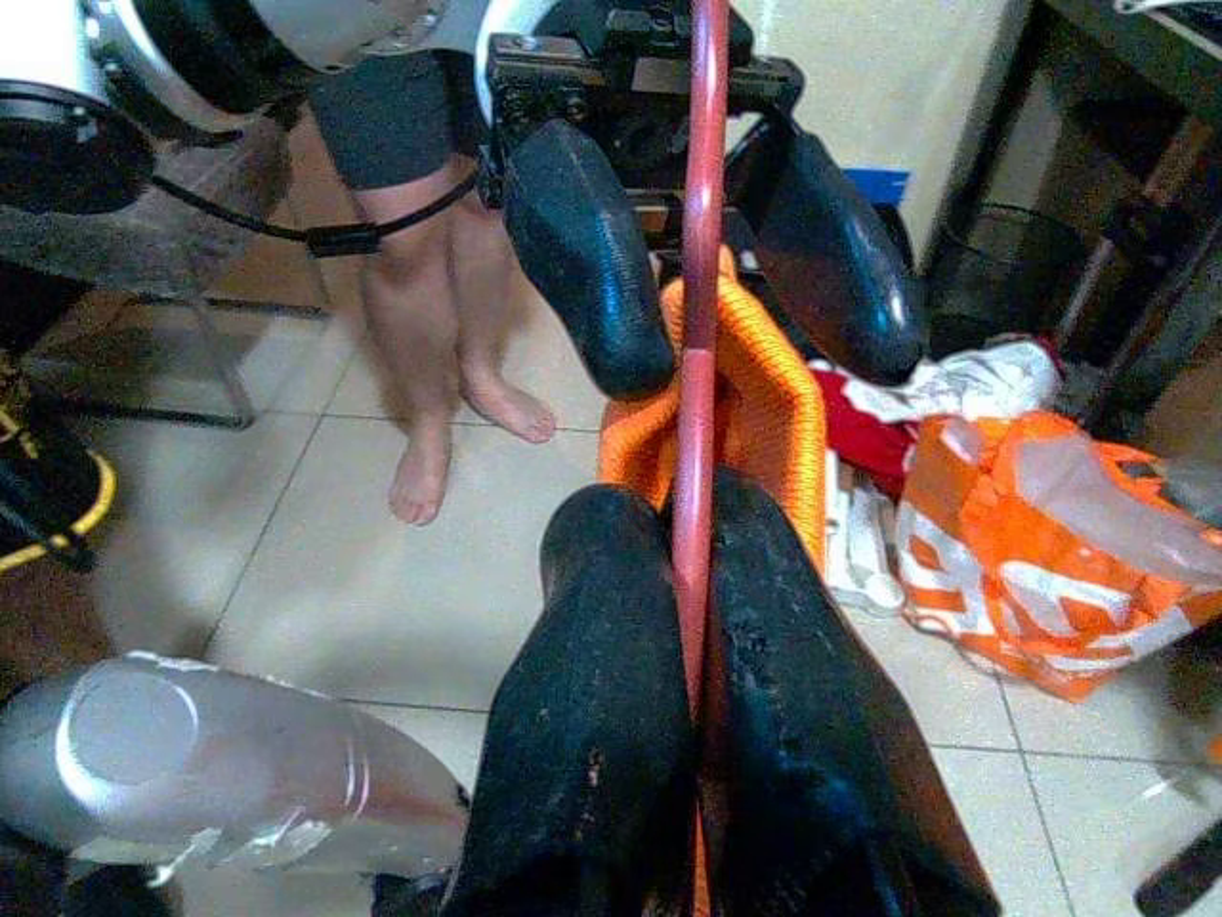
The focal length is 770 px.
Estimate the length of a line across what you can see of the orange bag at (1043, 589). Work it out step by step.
True size ≈ 31.5 cm
Edges: (1010, 675), (1100, 444)
Apparent size = sqrt((1100 - 1010)^2 + (675 - 444)^2) = 248 px
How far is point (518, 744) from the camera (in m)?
0.060
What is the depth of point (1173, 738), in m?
0.949
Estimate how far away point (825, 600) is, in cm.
7.3
